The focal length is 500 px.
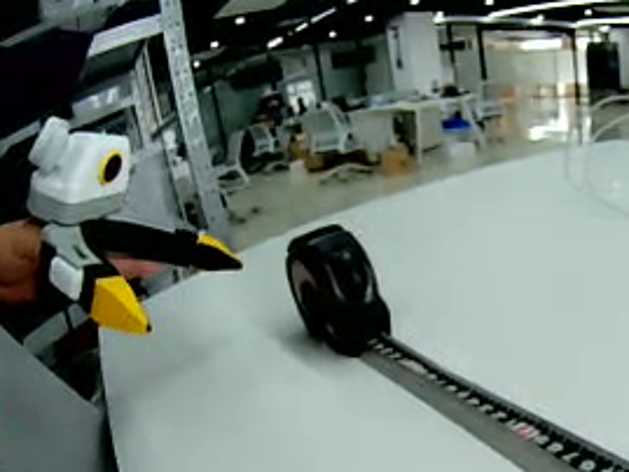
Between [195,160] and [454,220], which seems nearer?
[454,220]

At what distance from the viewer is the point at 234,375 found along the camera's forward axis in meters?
0.371

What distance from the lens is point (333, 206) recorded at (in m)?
3.935

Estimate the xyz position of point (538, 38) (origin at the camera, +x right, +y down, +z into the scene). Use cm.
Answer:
(258.3, -273.5, 565.5)

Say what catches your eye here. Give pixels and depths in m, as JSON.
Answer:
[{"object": "blade", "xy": [531, 442], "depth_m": 0.200}]

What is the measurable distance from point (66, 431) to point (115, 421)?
0.164 ft

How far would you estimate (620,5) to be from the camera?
16.902 ft

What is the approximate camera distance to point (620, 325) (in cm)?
28.1

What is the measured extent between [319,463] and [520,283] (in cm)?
23.0

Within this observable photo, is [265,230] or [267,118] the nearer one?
[265,230]

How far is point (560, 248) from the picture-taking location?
0.428m

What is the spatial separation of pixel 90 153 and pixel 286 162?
18.367 ft

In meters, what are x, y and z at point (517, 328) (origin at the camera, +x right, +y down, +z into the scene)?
(0.138, 0.061, 0.313)

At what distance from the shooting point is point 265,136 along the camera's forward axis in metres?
5.977

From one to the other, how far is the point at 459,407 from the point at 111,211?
12.41 inches

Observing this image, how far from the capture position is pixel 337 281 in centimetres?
34.6

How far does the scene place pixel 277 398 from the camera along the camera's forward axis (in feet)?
1.043

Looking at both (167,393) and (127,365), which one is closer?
(167,393)
